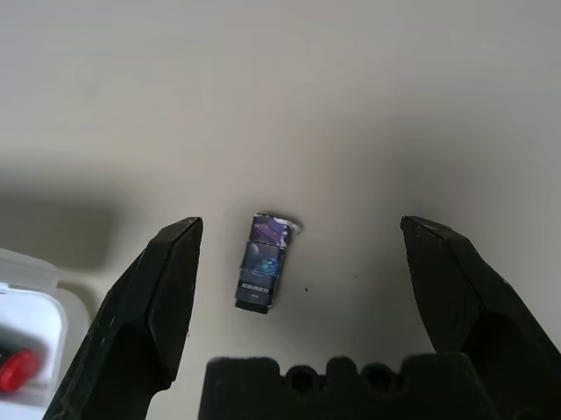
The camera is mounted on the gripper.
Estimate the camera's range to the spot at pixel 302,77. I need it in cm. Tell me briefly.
17.8 centimetres or so.
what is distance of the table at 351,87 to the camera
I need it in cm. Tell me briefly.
It's 17.5 centimetres away.
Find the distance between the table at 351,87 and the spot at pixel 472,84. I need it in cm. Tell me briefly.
Best guess: 5.9 centimetres.
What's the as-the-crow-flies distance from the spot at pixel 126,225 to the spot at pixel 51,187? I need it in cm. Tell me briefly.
Close to 4.8 centimetres.
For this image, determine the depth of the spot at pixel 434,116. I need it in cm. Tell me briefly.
Around 16.9 centimetres.
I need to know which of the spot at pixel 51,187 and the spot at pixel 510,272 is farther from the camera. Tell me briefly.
Probably the spot at pixel 51,187.
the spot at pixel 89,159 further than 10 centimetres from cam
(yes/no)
yes
